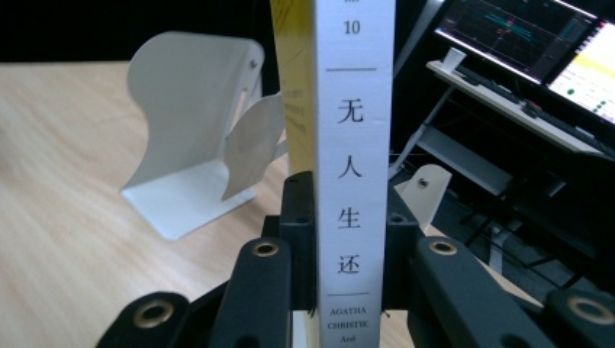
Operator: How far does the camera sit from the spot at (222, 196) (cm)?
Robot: Approximately 37.3 centimeters
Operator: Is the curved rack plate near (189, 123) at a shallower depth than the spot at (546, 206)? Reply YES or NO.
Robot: YES
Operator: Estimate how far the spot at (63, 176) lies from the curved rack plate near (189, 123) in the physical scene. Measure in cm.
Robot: Approximately 13.8 centimeters
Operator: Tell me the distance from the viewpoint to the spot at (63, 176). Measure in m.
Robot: Approximately 0.327 meters
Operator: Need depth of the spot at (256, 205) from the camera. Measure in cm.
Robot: Approximately 40.5 centimeters
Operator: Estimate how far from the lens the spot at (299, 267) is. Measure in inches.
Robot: Approximately 3.0 inches
